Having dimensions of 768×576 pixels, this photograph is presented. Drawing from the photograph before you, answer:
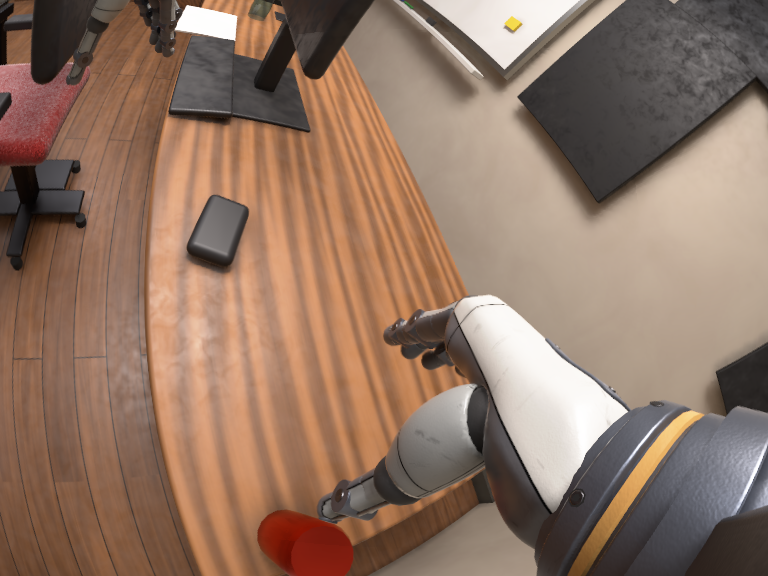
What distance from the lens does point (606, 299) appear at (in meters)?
1.02

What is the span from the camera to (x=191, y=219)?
0.48 meters

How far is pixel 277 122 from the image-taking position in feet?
2.32

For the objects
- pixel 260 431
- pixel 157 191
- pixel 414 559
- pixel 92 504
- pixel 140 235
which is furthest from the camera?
pixel 140 235

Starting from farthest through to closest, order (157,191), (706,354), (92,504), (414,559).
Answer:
(414,559)
(706,354)
(92,504)
(157,191)

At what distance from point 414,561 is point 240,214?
132.5 centimetres

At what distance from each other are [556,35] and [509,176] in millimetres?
751

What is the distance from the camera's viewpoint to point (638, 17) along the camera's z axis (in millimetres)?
690

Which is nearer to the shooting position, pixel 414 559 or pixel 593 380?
pixel 593 380

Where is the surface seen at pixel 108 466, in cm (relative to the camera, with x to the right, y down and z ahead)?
(-85.7, 55.5, 66.2)

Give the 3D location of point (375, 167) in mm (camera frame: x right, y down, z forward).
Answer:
(-23, -332, 868)

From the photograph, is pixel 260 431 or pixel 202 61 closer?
pixel 260 431

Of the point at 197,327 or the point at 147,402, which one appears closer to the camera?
the point at 197,327

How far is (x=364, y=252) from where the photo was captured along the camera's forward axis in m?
0.68

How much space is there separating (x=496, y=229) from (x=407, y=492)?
1.43 meters

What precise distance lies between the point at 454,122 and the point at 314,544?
1.76 metres

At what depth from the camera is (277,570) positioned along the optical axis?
299mm

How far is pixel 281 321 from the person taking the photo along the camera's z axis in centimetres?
49.4

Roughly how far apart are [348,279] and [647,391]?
3.654ft

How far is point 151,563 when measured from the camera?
575 mm

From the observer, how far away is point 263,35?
0.94 meters

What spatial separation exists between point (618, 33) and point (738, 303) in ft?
3.56

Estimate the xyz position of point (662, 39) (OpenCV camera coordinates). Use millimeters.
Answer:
(1030, -919, 648)
